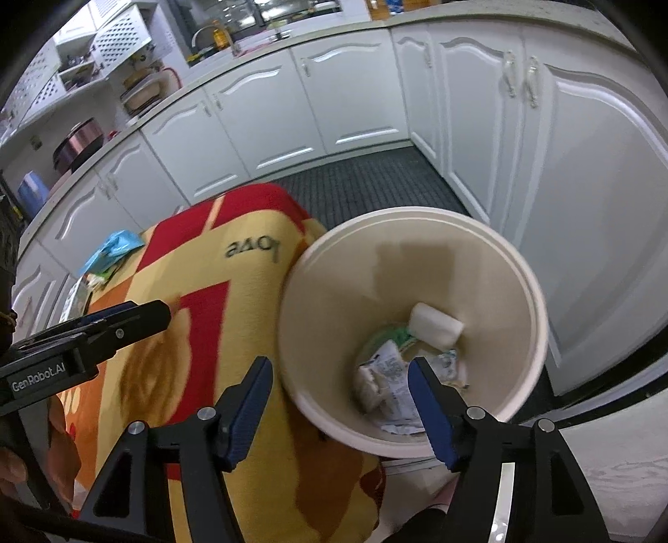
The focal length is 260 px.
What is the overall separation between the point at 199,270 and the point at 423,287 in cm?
30.7

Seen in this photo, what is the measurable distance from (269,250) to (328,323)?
146 mm

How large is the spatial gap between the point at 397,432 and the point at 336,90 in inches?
52.47

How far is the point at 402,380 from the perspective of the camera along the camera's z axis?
1.144 feet

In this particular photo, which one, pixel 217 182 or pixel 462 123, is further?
pixel 217 182

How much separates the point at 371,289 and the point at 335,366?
0.122 meters

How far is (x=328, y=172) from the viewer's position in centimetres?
123.9

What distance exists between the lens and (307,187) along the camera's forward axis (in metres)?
1.204

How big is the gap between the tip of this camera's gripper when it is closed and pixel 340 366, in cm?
24.5

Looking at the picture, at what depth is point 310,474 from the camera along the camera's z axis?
187 millimetres

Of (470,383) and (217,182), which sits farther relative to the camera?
(217,182)

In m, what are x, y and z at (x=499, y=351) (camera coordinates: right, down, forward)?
(0.199, 0.067, 0.263)

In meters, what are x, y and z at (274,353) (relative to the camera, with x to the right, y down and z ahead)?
(-0.049, 0.045, 0.198)

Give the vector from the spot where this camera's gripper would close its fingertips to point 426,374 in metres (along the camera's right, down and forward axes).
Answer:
(0.035, -0.005, -0.033)

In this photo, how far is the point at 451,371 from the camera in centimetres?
38.8

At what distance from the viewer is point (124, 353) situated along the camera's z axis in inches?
7.56

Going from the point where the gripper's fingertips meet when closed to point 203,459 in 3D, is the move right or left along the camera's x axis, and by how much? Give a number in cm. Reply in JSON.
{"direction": "left", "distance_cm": 3.7}

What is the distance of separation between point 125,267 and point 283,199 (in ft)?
0.858

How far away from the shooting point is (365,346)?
1.431ft

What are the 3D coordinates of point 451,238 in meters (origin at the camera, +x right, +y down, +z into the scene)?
(0.138, -0.070, 0.282)

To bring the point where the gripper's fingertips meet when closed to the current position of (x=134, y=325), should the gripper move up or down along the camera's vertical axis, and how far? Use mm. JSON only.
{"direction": "up", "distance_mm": 20}

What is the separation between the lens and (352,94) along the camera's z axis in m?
0.963

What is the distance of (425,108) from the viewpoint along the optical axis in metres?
0.797

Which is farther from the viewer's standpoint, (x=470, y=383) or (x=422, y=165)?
(x=422, y=165)

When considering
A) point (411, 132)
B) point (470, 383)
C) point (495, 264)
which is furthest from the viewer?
point (411, 132)

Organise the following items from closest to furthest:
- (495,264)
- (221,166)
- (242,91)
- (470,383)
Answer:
(495,264)
(470,383)
(242,91)
(221,166)

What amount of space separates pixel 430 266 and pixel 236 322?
0.264 metres
